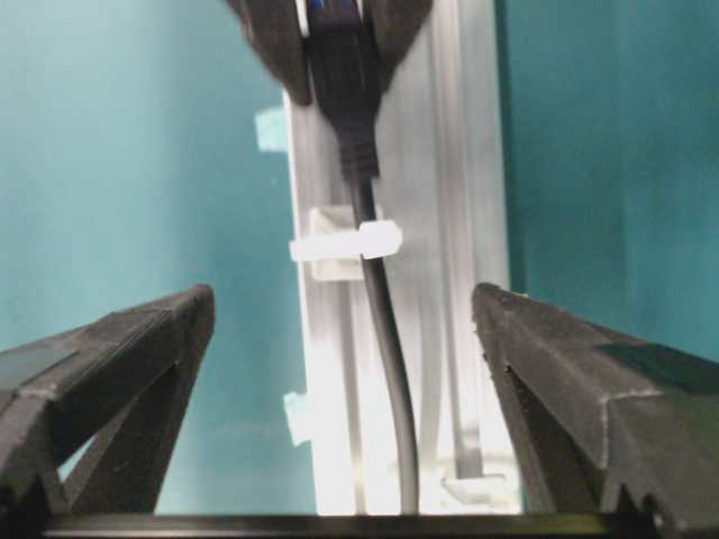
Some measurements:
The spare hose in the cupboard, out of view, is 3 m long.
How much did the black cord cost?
I can't tell its price from the photo.
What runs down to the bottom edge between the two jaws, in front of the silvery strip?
It is a thin black cable.
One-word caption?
Cable
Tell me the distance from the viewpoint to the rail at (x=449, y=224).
It's roughly 21.0 centimetres from the lens.
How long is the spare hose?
The spare hose is 3 m long.
